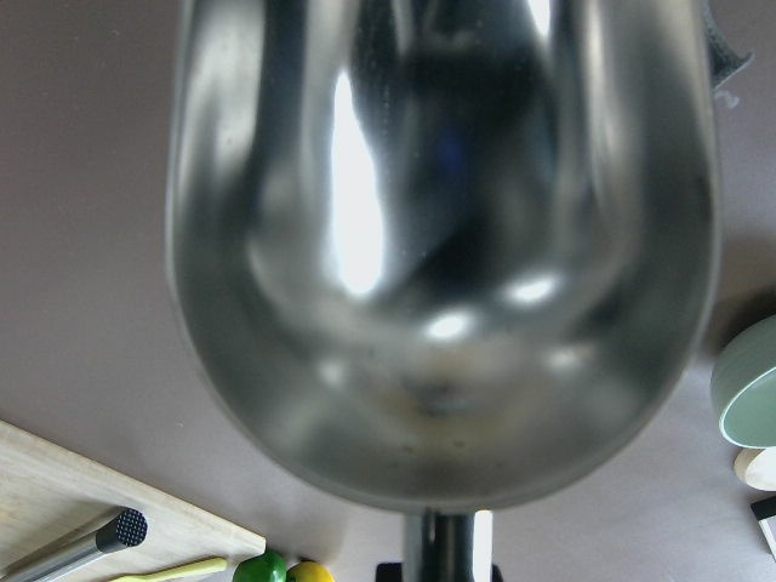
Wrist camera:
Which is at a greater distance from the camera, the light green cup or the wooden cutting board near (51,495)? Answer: wooden cutting board
